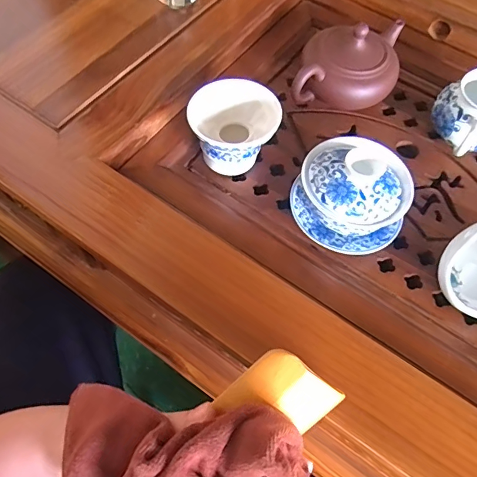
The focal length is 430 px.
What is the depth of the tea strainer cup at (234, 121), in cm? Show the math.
Edge pixels: (232, 78), (232, 176)
Actual size ~ 9.5 cm
Apparent size = 176 - 78 = 98 px
Depth = focal length * actual size / apparent size = 430 * 9.5 / 98 = 41.7 cm
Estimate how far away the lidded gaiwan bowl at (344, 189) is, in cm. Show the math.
Edge pixels: (289, 196), (414, 196)
Actual size ~ 10.8 cm
Apparent size = 414 - 289 = 125 px
Depth = focal length * actual size / apparent size = 430 * 10.8 / 125 = 37.2 cm
